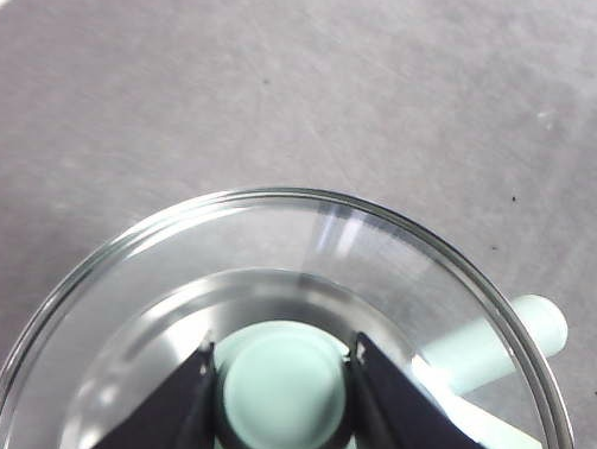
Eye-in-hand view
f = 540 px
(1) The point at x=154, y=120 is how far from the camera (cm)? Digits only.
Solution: 47.8
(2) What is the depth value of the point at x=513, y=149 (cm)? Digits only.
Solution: 48.0
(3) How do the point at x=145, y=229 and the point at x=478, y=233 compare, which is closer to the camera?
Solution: point at x=145, y=229
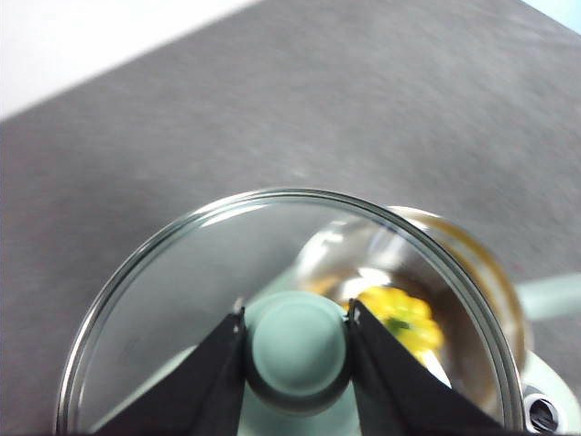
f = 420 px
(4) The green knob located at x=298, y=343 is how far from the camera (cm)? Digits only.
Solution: 10.8
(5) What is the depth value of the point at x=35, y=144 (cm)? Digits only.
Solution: 47.4
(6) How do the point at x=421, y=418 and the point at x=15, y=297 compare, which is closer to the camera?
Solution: point at x=421, y=418
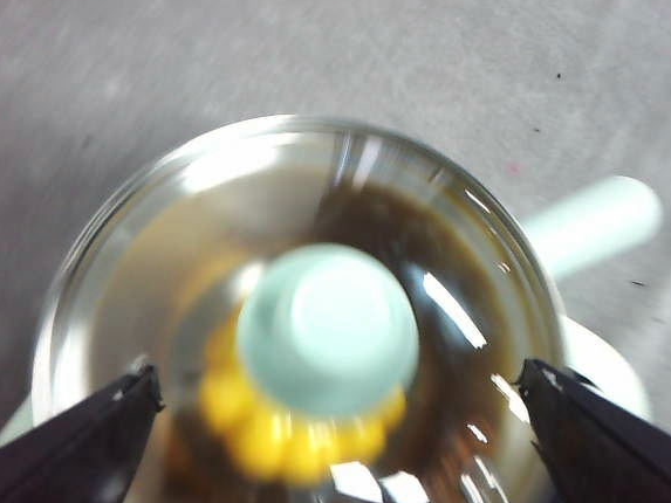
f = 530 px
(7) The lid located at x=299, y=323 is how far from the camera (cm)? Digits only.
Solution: 12.4
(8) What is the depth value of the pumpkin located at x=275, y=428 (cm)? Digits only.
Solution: 15.7
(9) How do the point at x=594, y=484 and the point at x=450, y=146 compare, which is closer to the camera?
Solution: point at x=594, y=484
